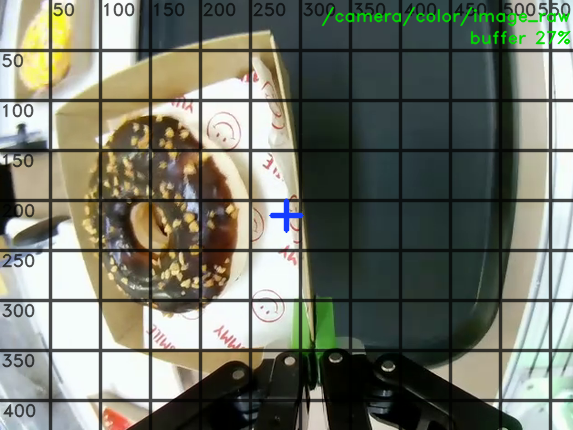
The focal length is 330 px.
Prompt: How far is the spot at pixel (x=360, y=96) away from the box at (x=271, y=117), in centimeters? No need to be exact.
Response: 10 cm

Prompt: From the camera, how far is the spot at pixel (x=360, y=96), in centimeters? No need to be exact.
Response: 20 cm

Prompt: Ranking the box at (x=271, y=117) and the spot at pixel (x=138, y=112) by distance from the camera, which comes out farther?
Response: the spot at pixel (x=138, y=112)

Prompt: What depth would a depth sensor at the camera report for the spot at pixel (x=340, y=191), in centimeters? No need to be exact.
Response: 22 cm

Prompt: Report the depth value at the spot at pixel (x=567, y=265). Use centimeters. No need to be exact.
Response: 28 cm

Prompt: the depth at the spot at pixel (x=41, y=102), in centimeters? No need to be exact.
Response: 29 cm

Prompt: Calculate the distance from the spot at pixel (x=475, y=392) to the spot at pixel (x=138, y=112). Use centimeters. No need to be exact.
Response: 31 cm

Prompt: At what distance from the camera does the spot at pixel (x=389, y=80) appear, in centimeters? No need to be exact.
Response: 19 cm

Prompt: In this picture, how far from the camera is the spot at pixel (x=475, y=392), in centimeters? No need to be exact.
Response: 22 cm

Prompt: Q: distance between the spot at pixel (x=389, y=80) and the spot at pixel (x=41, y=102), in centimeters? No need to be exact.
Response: 36 cm

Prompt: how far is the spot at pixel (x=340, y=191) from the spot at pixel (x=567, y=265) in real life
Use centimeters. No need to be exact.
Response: 31 cm

